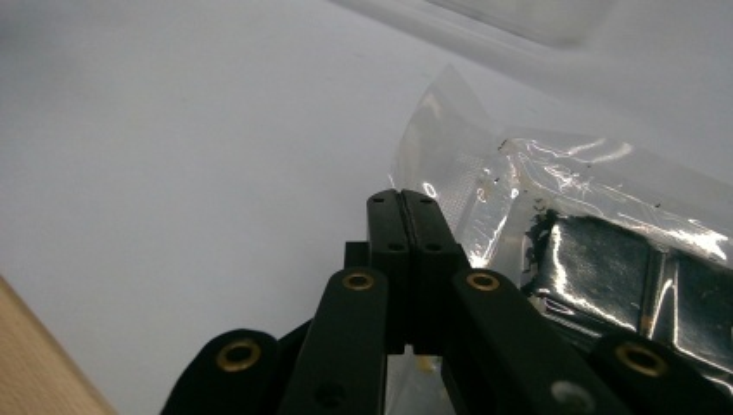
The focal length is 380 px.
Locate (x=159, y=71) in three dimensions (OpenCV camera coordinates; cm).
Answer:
(-10.8, -7.1, 19.5)

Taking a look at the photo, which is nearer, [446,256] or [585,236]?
[446,256]

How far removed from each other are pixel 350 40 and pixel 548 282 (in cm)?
15.9

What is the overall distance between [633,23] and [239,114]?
208 mm

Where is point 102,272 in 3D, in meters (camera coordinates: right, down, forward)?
(-0.097, 0.024, 0.138)

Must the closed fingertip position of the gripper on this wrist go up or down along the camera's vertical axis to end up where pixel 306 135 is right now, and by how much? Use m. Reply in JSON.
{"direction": "up", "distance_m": 0.038}

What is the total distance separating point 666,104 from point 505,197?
4.16 inches

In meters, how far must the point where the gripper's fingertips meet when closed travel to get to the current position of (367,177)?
0.047

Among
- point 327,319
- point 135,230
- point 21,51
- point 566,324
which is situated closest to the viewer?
point 327,319

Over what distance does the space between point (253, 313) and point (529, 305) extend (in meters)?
0.094

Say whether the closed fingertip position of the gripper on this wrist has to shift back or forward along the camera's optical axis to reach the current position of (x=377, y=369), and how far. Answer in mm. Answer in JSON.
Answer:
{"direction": "back", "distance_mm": 61}

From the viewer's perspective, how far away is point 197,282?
13.5 cm

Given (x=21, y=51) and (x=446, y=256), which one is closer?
(x=446, y=256)

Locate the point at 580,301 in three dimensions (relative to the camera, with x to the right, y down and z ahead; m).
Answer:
(0.055, 0.024, 0.096)

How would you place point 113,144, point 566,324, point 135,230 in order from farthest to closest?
point 113,144, point 135,230, point 566,324

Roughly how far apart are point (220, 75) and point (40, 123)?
8.8 cm

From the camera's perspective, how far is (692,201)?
125mm

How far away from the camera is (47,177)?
0.534ft

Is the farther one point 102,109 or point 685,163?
point 102,109

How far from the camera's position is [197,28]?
21.3cm

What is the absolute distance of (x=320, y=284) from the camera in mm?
132

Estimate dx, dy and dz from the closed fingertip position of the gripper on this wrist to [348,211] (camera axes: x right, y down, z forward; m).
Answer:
(-0.016, -0.005, 0.034)

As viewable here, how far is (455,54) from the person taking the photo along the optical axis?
19.0 centimetres

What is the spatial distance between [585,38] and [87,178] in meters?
0.246

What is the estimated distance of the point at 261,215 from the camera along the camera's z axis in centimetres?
14.8

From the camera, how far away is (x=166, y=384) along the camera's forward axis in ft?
0.385

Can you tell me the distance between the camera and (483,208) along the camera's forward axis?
12.6 centimetres
